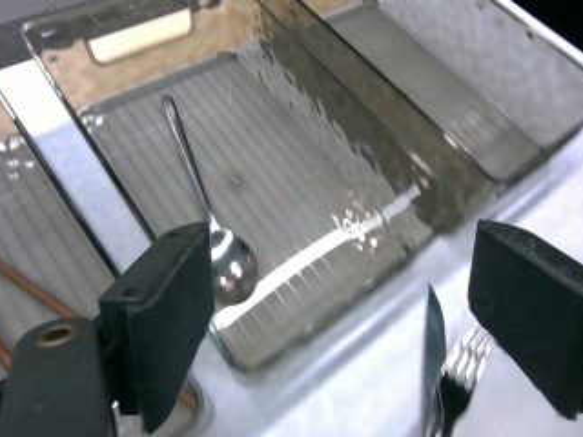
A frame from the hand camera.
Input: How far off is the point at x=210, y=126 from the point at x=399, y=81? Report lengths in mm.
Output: 186 mm
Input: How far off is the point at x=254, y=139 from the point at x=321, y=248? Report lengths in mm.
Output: 109 mm
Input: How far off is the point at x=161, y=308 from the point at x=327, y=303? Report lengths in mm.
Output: 205 mm
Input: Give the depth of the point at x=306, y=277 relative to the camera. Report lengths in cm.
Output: 27.3 cm
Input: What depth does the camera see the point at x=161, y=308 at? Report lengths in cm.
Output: 7.1 cm
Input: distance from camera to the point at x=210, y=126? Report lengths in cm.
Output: 32.9 cm
